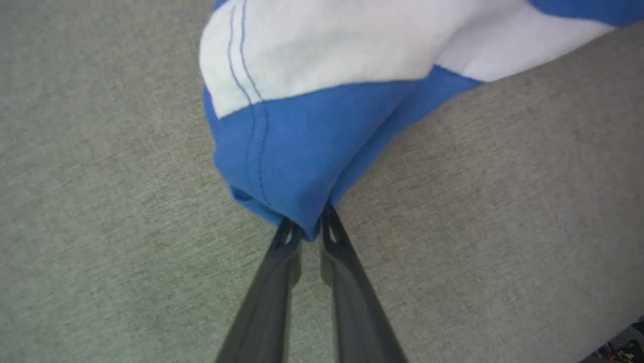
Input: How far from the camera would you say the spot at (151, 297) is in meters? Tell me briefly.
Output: Estimated at 0.10 m.
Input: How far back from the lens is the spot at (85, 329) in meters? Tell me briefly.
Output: About 0.10 m.
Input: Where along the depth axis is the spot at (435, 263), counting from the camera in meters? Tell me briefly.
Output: I'd estimate 0.11 m.
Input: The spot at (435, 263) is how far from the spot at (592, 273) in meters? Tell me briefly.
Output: It's about 0.09 m.
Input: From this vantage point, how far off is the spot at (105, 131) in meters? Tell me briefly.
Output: Roughly 0.11 m.
